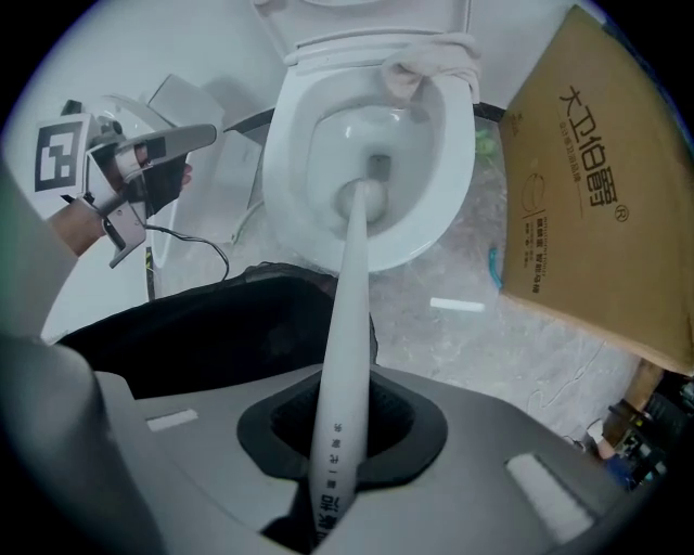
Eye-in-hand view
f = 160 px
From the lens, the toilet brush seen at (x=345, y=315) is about 9.8 cm away.
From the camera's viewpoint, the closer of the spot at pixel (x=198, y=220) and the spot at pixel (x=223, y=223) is the spot at pixel (x=198, y=220).
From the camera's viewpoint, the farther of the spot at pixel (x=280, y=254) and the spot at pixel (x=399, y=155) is the spot at pixel (x=280, y=254).
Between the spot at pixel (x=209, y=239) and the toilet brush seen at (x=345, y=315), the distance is 89.3 cm.
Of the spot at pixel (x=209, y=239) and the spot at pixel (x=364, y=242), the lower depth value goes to the spot at pixel (x=364, y=242).
